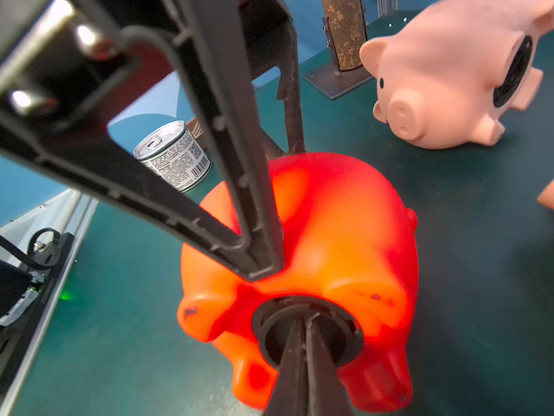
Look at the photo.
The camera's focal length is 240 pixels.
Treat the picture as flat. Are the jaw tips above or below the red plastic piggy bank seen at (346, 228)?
below
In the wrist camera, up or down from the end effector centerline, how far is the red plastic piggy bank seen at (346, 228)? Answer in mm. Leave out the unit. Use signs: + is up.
43
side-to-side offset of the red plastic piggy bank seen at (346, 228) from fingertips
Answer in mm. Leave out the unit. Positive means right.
15
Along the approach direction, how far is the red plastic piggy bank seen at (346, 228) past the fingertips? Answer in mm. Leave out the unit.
6
